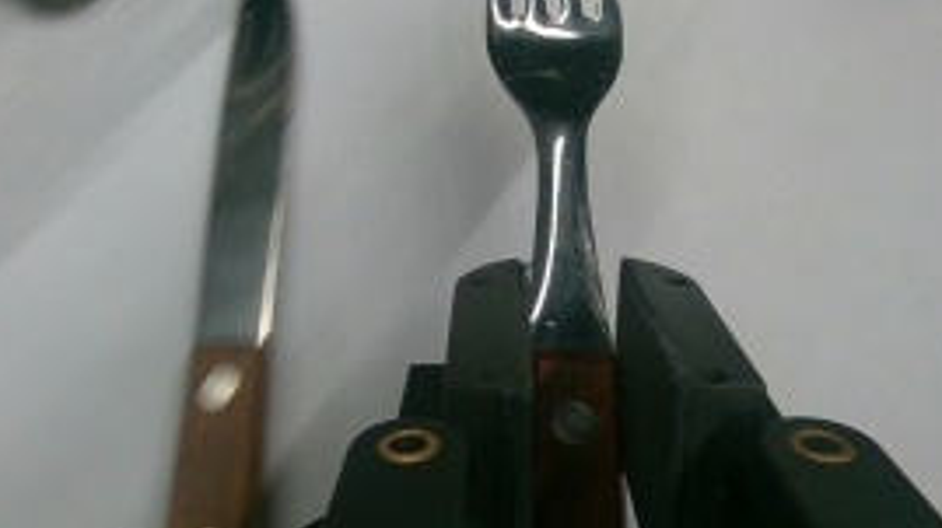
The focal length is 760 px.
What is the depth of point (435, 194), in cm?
15.8
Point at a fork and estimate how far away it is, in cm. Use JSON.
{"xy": [558, 50], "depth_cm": 11.0}
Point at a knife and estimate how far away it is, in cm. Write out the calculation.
Position in the image: (239, 215)
Edge pixels: (204, 248), (277, 253)
Apparent size = √((277 − 204)² + (253 − 248)²) = 73 px
Physical size ≈ 1.4 cm
Depth = focal length × physical size ÷ apparent size = 760 × 1.4 ÷ 73 = 14.6 cm
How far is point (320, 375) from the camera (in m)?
0.139
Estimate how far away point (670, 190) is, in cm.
16.3
